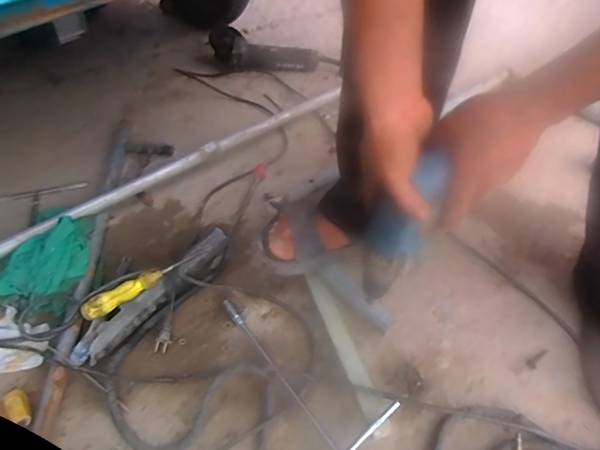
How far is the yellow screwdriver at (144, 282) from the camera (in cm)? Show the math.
Edges: (86, 319), (198, 253)
Real span across the view ≈ 19.8 cm
Span in pixels = sqrt((198 - 86)^2 + (319 - 253)^2) = 130 px
Focal length ≈ 430 px
Depth = focal length * real span / span in pixels = 430 * 19.8 / 130 = 65.5 cm
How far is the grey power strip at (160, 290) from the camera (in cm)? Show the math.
Edges: (88, 353), (224, 233)
Real span across the view ≈ 28.4 cm
Span in pixels = sqrt((224 - 88)^2 + (353 - 233)^2) = 181 px
Depth = focal length * real span / span in pixels = 430 * 28.4 / 181 = 67.5 cm
